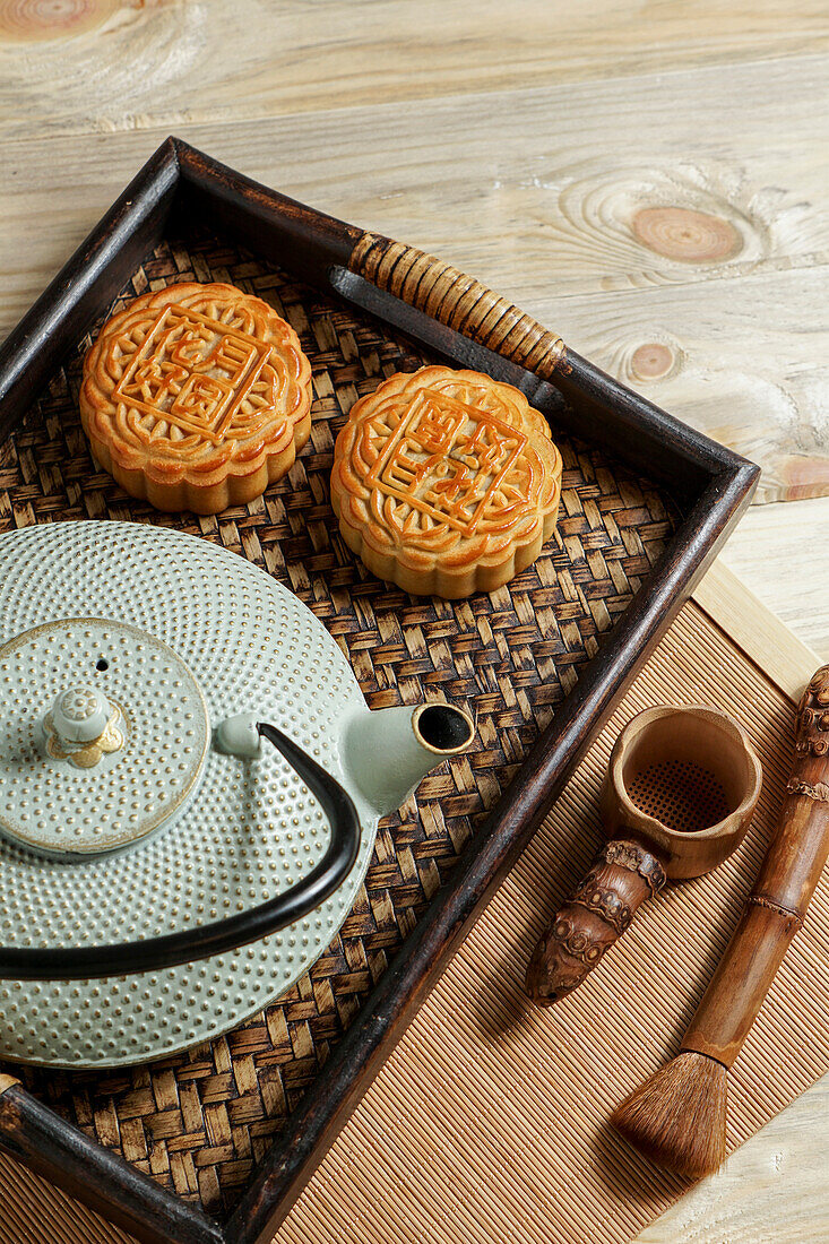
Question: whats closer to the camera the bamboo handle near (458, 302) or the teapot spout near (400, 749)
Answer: teapot spout

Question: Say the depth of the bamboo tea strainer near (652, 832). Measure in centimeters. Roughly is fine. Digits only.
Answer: 55

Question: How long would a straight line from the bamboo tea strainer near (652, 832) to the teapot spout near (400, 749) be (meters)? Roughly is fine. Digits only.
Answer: 0.09

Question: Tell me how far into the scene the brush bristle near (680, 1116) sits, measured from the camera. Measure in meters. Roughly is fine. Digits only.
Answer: 0.55

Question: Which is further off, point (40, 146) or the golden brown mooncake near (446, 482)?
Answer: point (40, 146)

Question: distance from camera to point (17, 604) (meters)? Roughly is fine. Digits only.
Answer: 0.52

